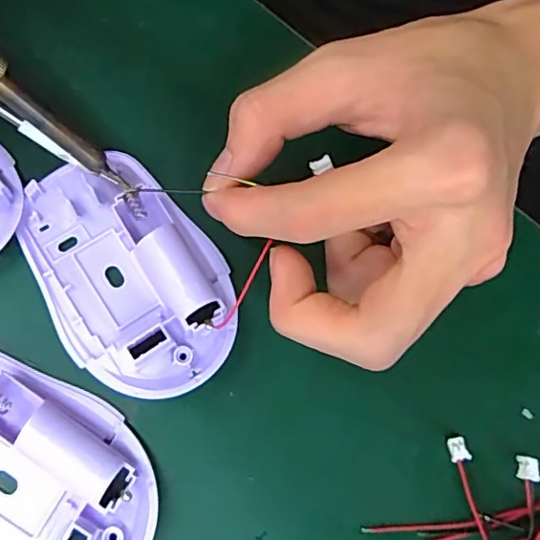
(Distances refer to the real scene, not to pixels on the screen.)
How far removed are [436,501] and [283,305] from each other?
0.286 feet

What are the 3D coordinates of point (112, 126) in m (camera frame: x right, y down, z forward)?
(-0.069, -0.063, 0.235)

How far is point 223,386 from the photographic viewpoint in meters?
0.200

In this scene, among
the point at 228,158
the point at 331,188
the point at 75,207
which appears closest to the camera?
the point at 331,188

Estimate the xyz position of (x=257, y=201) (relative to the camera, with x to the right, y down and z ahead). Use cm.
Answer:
(-0.5, -2.1, 17.0)

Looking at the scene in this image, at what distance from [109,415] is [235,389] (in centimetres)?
4.4

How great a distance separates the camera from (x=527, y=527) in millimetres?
197

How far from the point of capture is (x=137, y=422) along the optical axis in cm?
19.1

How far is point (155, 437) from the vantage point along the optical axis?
0.190m

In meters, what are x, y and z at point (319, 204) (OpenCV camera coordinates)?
(0.013, -0.019, 0.160)

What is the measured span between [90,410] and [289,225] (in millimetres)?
92

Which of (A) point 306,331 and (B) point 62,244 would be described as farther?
(B) point 62,244

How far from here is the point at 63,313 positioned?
0.195 metres

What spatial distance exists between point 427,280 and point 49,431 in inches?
4.76

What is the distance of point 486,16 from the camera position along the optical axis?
20.4 cm

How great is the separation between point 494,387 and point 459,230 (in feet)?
0.259

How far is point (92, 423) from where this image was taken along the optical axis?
7.27 inches

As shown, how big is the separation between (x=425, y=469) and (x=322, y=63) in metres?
0.140

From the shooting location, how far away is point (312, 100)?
181 millimetres

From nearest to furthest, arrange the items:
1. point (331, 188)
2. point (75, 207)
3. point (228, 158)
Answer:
1. point (331, 188)
2. point (228, 158)
3. point (75, 207)

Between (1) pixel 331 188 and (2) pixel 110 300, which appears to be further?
(2) pixel 110 300

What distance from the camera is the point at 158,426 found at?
0.192 m

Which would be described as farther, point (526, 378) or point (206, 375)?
point (526, 378)
